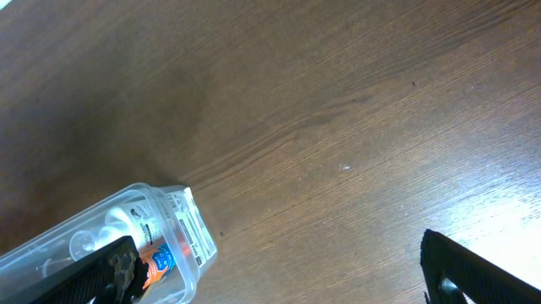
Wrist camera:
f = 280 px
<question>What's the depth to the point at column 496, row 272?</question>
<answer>About 6.4 cm from the camera.</answer>
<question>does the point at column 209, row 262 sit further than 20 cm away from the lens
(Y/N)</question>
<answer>Y.</answer>
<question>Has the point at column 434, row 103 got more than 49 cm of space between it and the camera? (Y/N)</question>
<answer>N.</answer>
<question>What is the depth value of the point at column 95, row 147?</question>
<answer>Depth: 40.2 cm.</answer>
